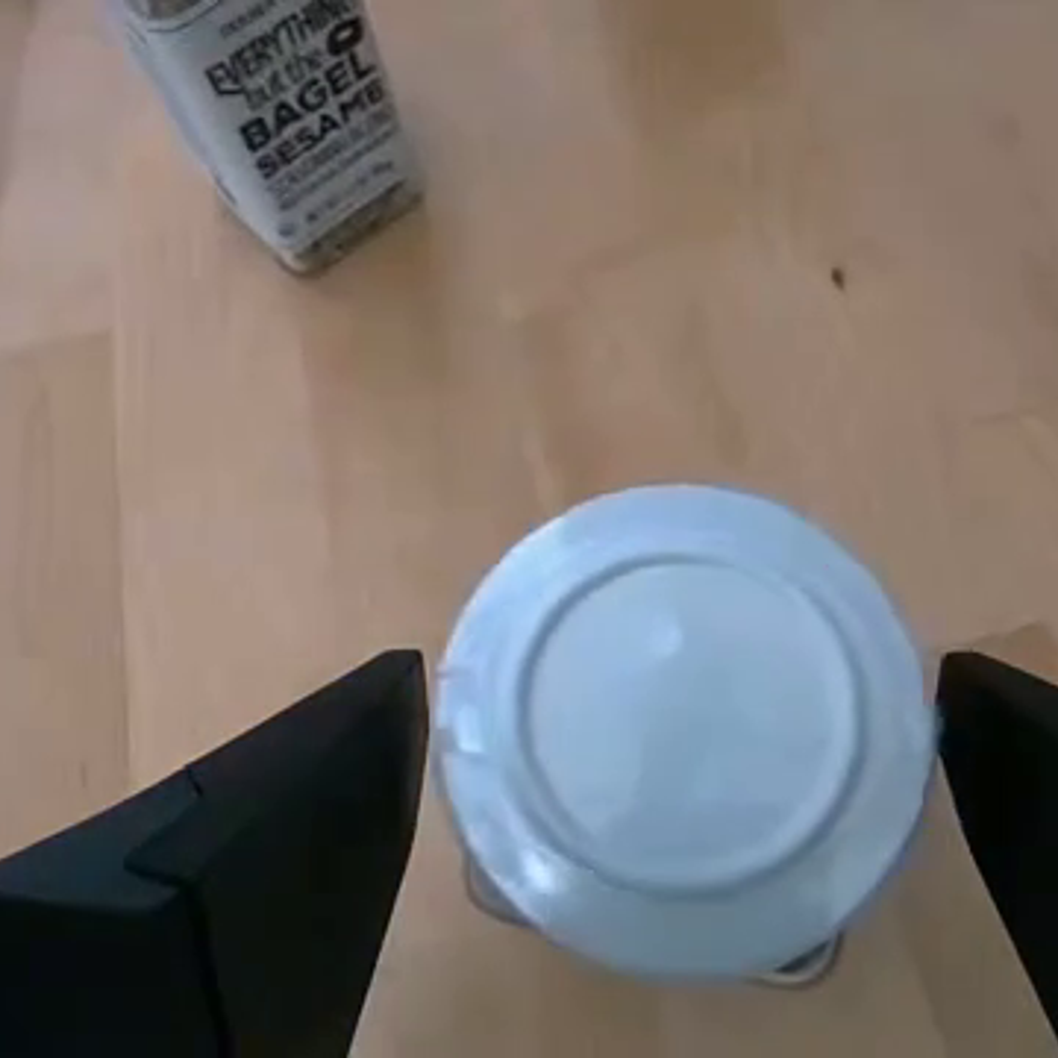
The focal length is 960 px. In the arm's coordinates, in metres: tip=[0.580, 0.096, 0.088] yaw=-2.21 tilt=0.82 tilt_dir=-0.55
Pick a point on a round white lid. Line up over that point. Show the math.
Round white lid: pixel (689, 718)
Spot straight below the gripper: (689, 704)
Offset right in the image: about 0.000 m
Offset up in the image: about -0.010 m
Image right, in the arm's axes = (cos(yaw), sin(yaw)) = (cos(-2.21), sin(-2.21)) = (-0.597, -0.803)
Image up, in the arm's axes = (-sin(yaw), cos(yaw)) = (0.803, -0.597)
Move = offset right * image right + offset up * image up = 0.000 * (-0.597, -0.803) + (-0.010) * (0.803, -0.597) = (-0.008, 0.006) m
New position = tip + move = (0.580, 0.096) + (-0.008, 0.006) = (0.572, 0.102) m
Length of the move = sqrt((-0.008)^2 + 0.006^2) = 0.010 m
Lined up already (within 0.02 m)? 0.010 < 0.02, so yes
